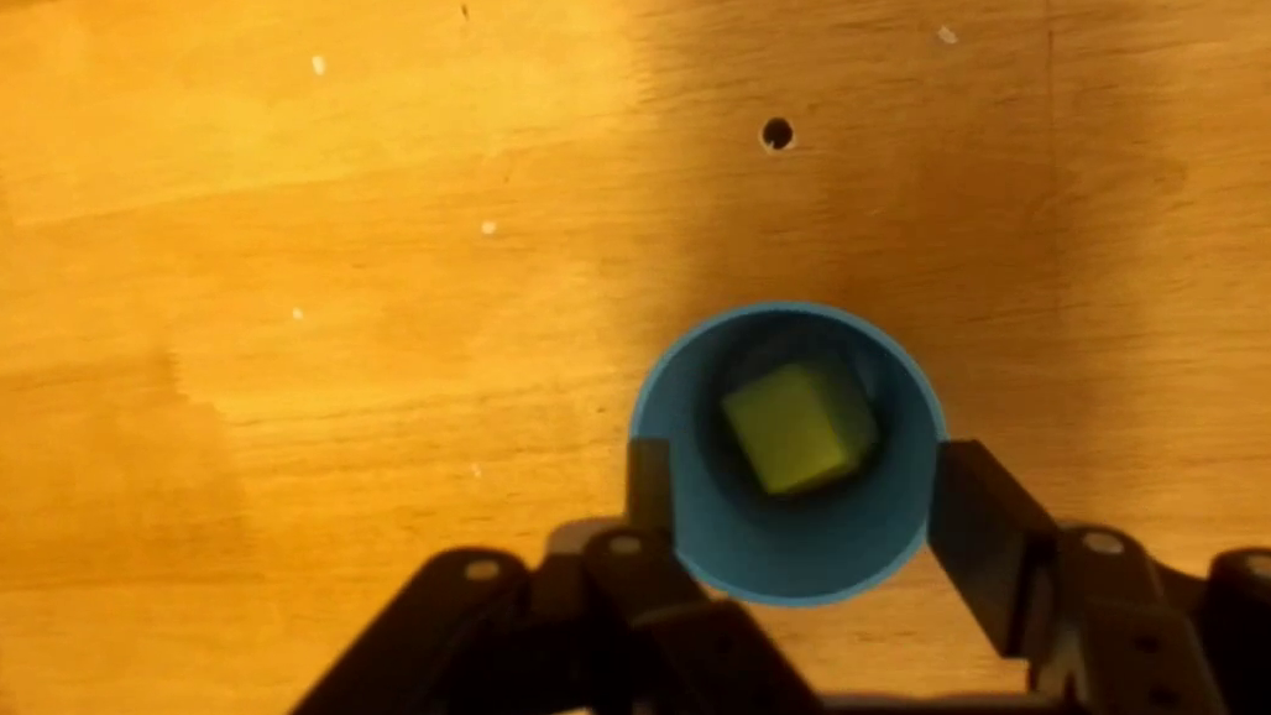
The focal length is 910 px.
Prompt: What does the yellow block measure across (centimeters)?
Response: 4.1 centimeters

